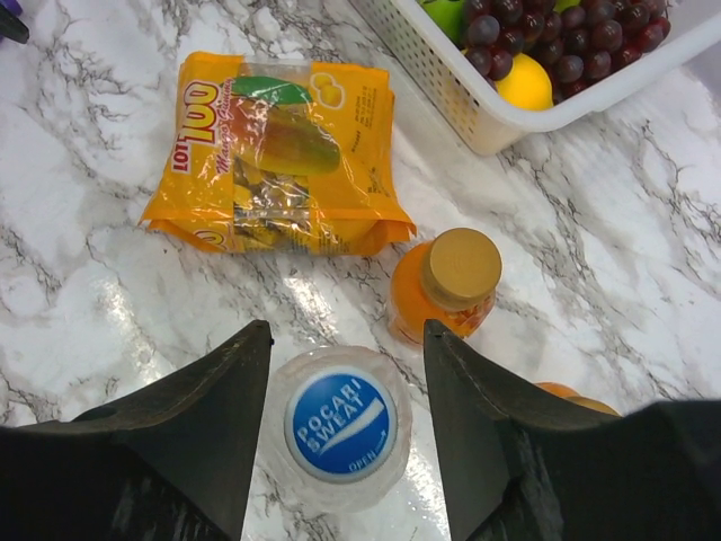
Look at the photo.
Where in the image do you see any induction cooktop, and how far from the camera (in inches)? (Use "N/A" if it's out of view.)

N/A

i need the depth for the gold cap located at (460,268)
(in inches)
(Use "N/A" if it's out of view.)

8.8 inches.

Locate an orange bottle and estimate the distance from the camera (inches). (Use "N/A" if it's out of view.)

(411,304), 10.1 inches

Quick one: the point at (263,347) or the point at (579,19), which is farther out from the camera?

The point at (579,19).

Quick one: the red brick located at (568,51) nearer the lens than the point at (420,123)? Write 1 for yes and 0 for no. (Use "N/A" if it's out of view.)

N/A

